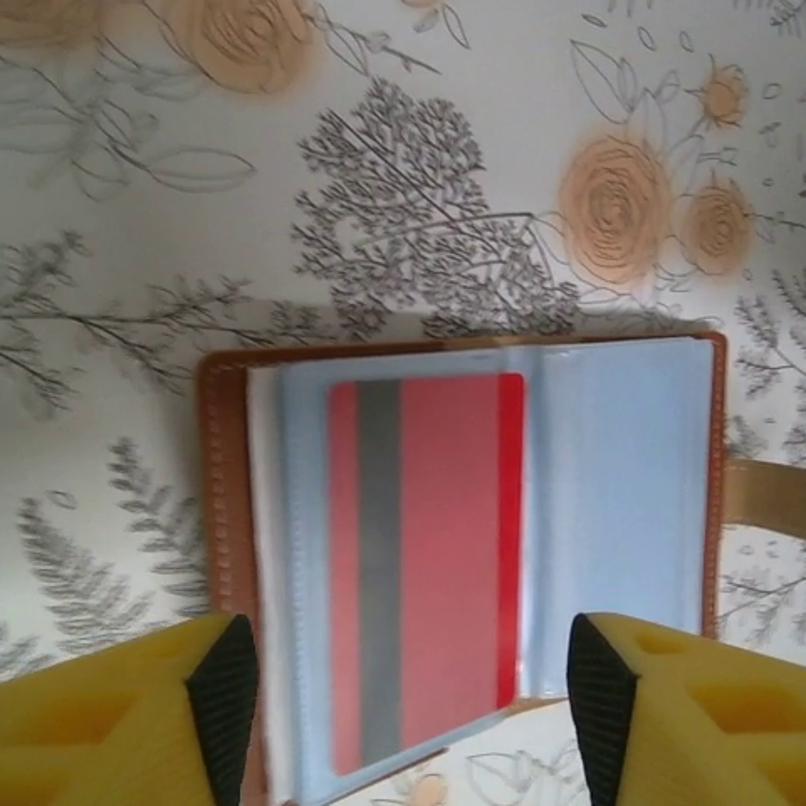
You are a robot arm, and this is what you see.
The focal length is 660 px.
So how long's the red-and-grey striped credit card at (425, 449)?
8.5 cm

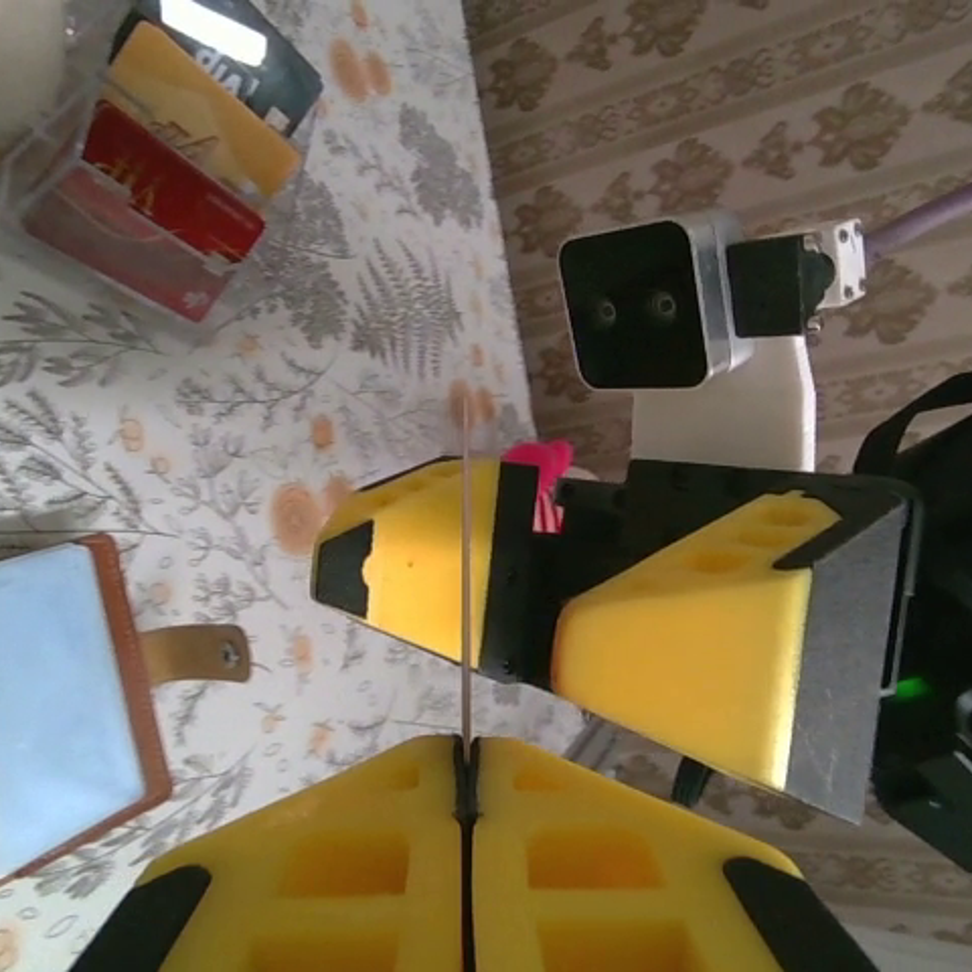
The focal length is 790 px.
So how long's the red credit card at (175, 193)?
7.9 cm

